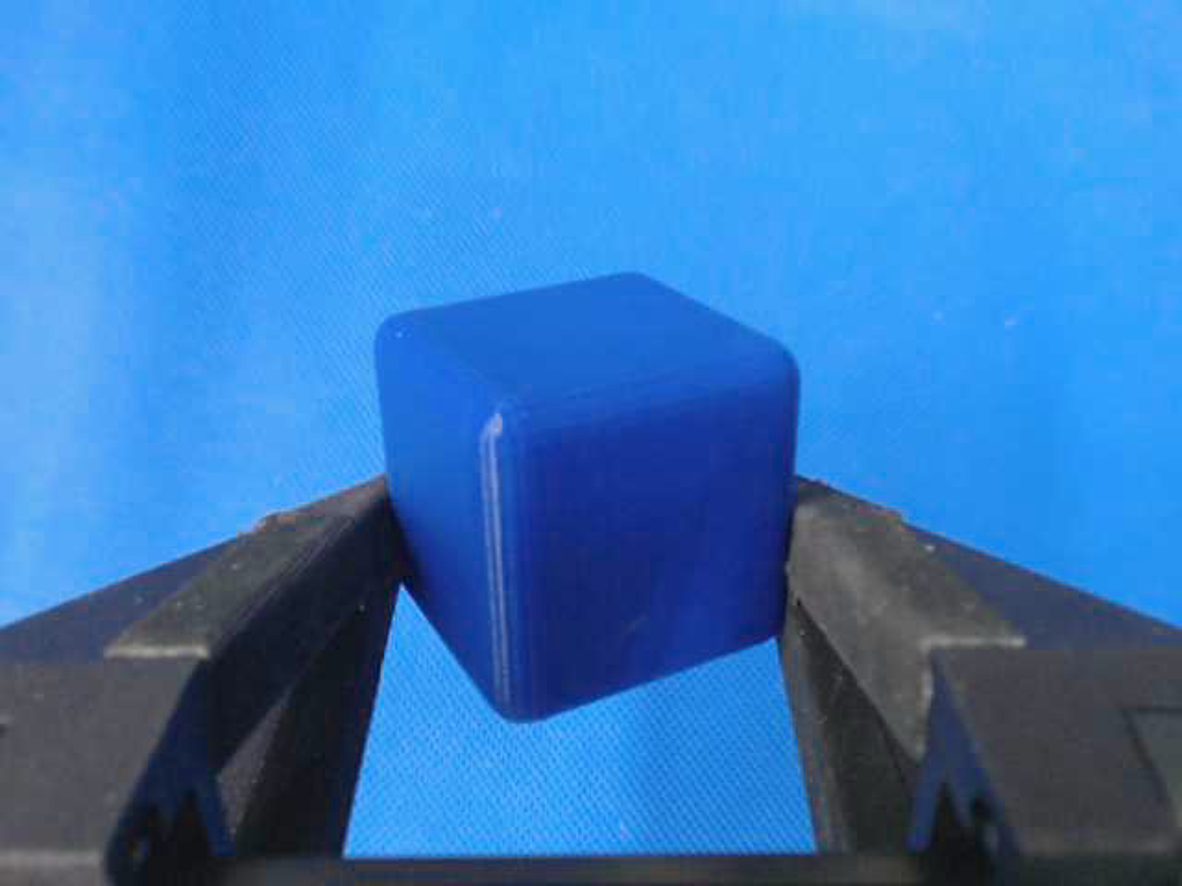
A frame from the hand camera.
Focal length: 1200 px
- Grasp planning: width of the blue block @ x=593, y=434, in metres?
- About 0.047 metres
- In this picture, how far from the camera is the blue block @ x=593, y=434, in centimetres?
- About 11.8 centimetres
